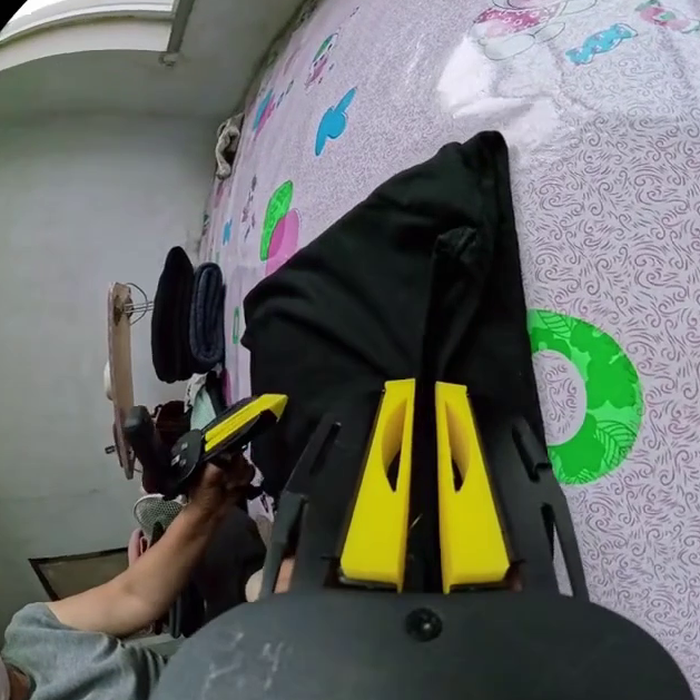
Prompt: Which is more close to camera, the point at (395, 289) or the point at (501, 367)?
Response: point at (501, 367)

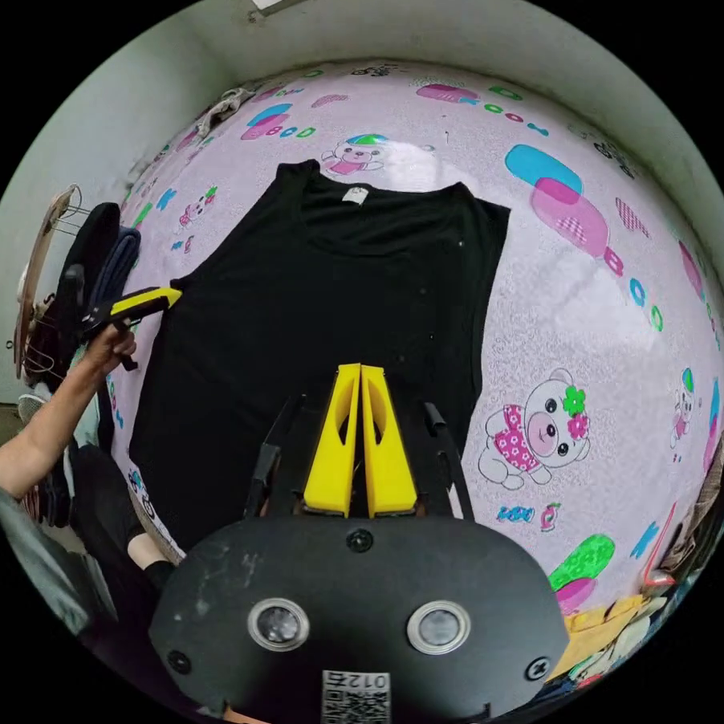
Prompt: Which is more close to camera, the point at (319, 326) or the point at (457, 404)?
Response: point at (457, 404)

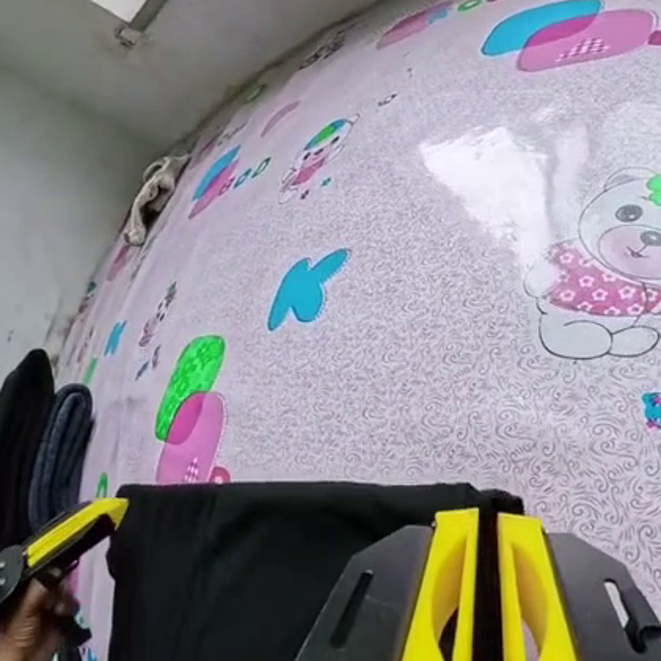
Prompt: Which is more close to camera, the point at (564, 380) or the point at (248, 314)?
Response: point at (564, 380)

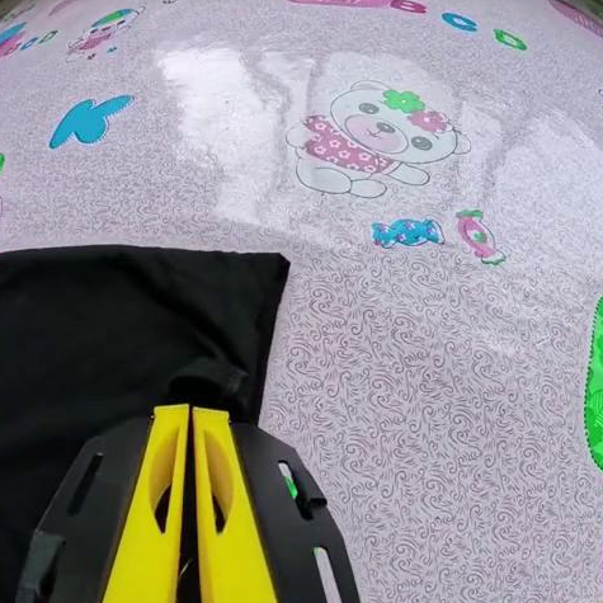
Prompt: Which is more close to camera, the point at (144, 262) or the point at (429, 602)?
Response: point at (429, 602)

